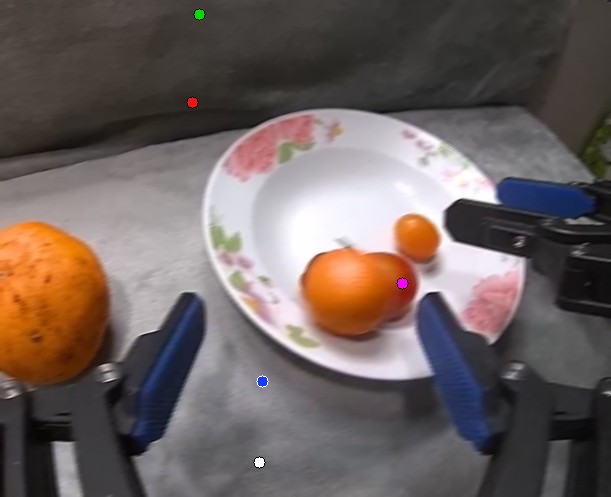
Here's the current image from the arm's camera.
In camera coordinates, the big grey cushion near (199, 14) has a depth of 17 centimetres.
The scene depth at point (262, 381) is 16 centimetres.
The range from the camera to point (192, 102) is 22 centimetres.
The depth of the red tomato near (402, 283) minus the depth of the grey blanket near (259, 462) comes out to 3 centimetres.
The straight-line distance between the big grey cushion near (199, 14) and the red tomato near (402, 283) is 18 centimetres.
